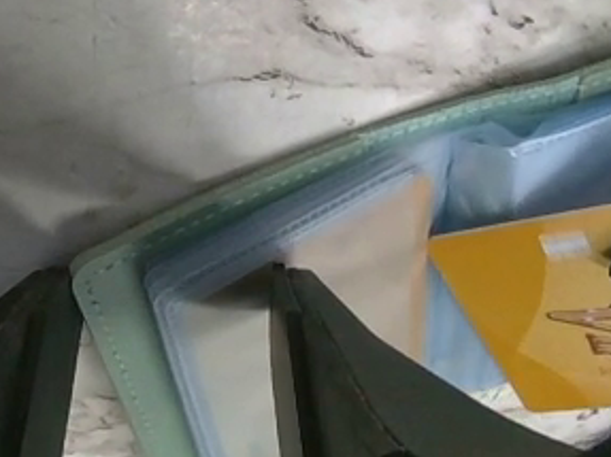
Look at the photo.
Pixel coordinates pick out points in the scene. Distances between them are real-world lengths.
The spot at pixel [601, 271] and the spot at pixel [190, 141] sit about 9 cm from each other.
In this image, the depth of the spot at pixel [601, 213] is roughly 17 cm.
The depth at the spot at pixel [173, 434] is 18 cm.
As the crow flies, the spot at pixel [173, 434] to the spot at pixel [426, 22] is 10 cm.
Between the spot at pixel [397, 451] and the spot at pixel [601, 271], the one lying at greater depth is the spot at pixel [601, 271].
